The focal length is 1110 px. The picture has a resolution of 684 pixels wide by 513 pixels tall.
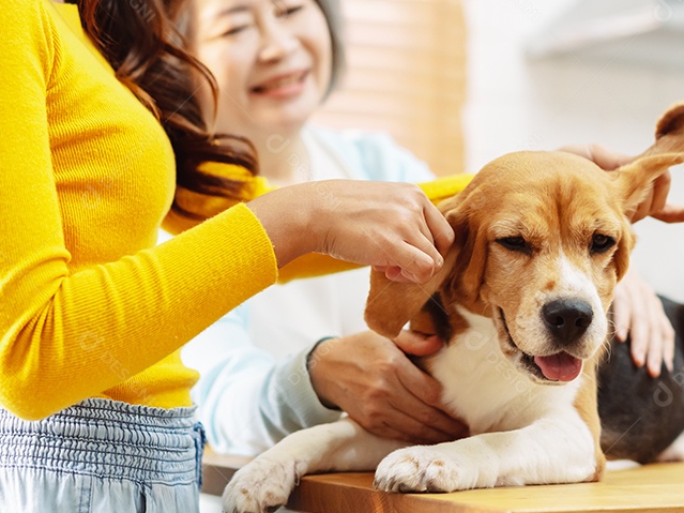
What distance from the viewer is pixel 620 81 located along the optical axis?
306 centimetres

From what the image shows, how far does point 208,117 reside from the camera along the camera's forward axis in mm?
1483

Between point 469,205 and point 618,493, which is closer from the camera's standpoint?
point 618,493

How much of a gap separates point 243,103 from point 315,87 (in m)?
0.12

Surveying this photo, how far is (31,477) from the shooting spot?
0.89 metres

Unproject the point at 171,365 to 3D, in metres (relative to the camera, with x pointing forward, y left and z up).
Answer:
(1.02, 0.15, -0.10)

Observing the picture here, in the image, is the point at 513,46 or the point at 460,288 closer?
the point at 460,288

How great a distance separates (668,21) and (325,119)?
86 centimetres

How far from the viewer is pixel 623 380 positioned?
4.02ft

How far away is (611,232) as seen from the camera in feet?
3.42

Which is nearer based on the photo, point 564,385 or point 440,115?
point 564,385

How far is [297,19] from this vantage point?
1.81 meters

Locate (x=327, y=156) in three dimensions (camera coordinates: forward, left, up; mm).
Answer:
(1868, 25, 166)

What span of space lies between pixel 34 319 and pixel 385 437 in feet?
1.46

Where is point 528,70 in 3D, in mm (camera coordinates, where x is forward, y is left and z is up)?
(2979, -501, 501)

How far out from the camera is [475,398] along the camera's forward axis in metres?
1.09

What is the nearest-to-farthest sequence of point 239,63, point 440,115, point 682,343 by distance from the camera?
1. point 682,343
2. point 239,63
3. point 440,115

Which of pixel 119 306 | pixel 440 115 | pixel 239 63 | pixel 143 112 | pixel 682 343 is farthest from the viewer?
pixel 440 115

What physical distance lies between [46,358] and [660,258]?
252 cm

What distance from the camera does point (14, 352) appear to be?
0.79 metres

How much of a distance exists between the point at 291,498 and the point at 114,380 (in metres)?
0.28

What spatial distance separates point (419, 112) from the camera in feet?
9.35

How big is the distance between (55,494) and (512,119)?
2.24m
